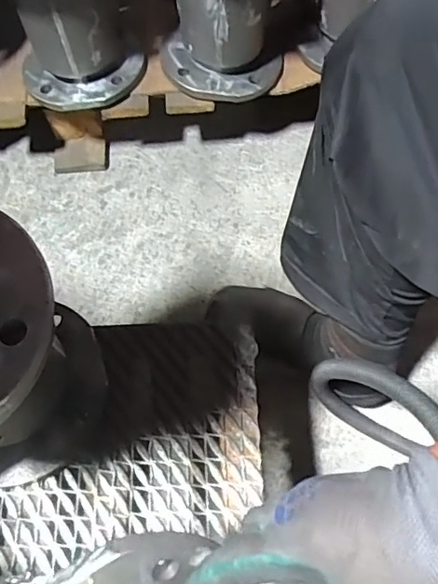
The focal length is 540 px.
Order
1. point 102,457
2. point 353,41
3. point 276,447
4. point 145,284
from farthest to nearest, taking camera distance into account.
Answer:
point 145,284
point 276,447
point 102,457
point 353,41

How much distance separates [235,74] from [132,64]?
0.494 feet

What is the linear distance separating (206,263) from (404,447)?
0.374 metres

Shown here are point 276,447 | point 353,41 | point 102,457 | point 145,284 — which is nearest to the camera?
point 353,41

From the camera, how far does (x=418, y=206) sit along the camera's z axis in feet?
1.309

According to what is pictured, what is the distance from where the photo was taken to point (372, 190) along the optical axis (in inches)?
16.04

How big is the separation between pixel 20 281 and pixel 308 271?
1.110 ft

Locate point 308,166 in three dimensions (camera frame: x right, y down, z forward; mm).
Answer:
(87, -122, 523)

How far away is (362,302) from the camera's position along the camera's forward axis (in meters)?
0.560

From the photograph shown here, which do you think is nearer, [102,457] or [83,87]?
[102,457]

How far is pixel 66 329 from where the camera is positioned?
54.6cm

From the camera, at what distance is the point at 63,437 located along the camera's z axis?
1.687ft

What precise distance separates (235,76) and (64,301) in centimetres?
41.3

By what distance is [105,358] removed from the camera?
1.845 ft

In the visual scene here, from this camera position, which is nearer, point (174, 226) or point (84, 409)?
point (84, 409)

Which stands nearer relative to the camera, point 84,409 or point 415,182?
point 415,182

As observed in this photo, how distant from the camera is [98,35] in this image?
706 millimetres

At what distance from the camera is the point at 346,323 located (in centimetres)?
62.0

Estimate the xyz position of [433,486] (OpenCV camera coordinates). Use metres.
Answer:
(0.117, 0.105, 0.301)

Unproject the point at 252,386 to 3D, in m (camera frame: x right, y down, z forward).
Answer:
(0.033, 0.093, 0.545)

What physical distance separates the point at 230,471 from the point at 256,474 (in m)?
0.024

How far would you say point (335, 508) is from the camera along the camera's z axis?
1.015 feet

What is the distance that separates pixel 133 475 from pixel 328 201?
1.036ft
